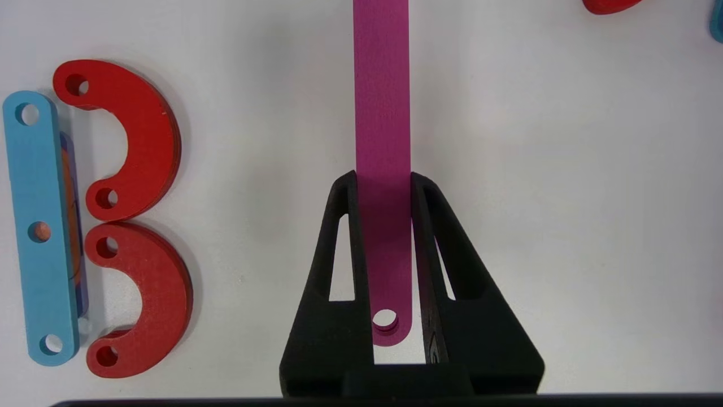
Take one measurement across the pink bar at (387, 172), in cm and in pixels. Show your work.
Physical size ≈ 1.8 cm
Edge pixels: (357, 173), (410, 172)
Apparent size = √((410 - 357)² + (173 - 172)²) = 53 px
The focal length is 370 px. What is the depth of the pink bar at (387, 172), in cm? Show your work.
Depth = focal length × physical size / apparent size = 370 × 1.8 / 53 = 12.6 cm
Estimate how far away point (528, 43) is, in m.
0.173
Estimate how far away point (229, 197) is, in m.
0.173
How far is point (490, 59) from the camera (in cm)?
17.3
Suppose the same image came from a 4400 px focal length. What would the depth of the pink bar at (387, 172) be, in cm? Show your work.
Depth = focal length × physical size / apparent size = 4400 × 1.8 / 53 = 149.4 cm
